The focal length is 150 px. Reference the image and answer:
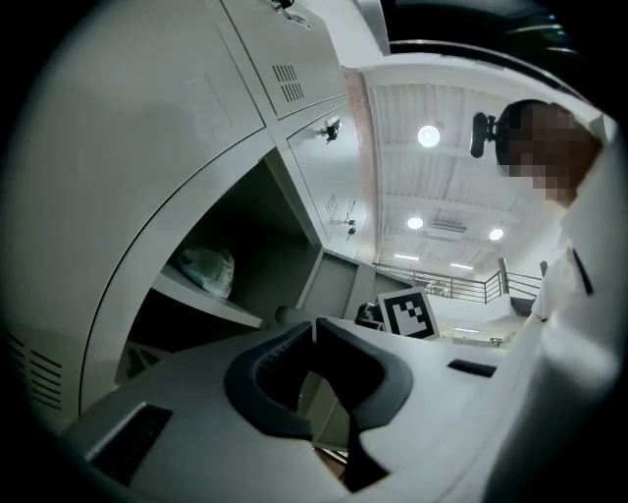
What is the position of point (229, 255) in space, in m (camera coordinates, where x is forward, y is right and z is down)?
(0.321, -0.206, 0.015)

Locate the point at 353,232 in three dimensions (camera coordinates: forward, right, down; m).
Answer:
(0.481, 0.124, -0.057)

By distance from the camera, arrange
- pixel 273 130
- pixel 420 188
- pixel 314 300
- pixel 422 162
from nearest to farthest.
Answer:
pixel 273 130 < pixel 314 300 < pixel 422 162 < pixel 420 188

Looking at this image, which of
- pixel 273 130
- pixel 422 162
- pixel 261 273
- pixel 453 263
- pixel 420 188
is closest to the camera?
pixel 273 130

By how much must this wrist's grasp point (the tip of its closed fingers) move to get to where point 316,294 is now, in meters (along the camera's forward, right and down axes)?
(0.221, -0.008, 0.049)

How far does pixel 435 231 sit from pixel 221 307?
17.658 feet

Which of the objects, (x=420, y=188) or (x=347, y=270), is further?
(x=420, y=188)

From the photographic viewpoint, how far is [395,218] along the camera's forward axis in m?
4.590

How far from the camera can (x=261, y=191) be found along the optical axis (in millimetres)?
271

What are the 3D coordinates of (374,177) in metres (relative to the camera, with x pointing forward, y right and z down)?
(3.384, 1.465, -1.826)

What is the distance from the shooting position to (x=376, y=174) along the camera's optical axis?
3658mm

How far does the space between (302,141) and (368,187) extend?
10.044 ft

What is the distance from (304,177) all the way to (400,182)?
4.581 meters

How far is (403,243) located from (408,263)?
35.48 inches

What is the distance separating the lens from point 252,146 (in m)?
0.152

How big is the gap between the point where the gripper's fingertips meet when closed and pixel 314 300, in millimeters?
223

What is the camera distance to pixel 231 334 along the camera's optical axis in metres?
0.303

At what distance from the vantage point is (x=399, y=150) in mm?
3026

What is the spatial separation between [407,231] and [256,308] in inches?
219.20

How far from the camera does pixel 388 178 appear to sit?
376.4 centimetres

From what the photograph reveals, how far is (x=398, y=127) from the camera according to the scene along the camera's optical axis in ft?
8.388

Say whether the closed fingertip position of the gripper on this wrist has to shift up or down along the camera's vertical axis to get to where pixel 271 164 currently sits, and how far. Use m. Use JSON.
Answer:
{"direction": "up", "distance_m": 0.185}

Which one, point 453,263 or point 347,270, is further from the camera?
point 453,263

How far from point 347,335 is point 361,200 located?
69.9 centimetres

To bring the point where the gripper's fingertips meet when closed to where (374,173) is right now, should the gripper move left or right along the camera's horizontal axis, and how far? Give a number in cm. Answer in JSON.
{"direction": "right", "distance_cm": 145.8}

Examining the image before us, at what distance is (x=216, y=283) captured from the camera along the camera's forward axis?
26.9 cm

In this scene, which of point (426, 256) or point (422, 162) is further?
point (426, 256)
